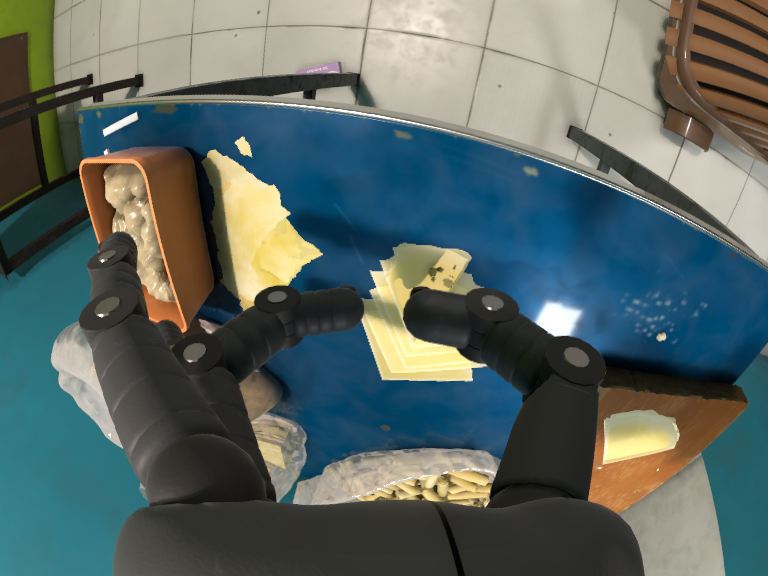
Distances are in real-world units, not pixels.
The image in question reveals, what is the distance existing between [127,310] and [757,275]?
31.7cm

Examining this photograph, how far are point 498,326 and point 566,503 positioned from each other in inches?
2.60

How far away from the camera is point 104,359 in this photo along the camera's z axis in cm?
5.0

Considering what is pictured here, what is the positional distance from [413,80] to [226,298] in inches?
29.58

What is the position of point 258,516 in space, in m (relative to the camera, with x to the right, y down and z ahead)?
(-0.015, 0.027, 0.031)

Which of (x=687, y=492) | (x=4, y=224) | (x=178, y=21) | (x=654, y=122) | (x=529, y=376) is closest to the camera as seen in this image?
(x=529, y=376)

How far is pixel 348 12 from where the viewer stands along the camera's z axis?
67.0cm

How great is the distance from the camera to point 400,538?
0.094 feet

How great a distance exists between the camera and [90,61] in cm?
84.2

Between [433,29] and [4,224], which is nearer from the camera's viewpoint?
[433,29]

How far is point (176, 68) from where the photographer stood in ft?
2.74

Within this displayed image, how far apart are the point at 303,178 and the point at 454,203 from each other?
0.09 metres

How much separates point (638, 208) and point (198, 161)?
0.873 ft

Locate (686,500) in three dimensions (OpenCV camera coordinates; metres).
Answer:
(1.873, 1.316, 1.204)

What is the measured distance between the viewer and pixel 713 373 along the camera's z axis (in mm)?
179

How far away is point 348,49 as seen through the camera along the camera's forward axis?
28.81 inches

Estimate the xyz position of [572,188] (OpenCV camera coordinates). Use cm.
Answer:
(9.5, -5.0, 14.8)

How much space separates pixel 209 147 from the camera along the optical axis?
184mm

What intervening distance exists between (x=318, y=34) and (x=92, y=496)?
1.12m

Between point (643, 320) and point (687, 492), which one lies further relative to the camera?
point (687, 492)

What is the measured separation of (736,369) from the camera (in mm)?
169

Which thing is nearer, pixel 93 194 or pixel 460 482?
pixel 93 194

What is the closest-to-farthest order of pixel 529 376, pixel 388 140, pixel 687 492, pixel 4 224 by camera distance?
1. pixel 529 376
2. pixel 388 140
3. pixel 4 224
4. pixel 687 492
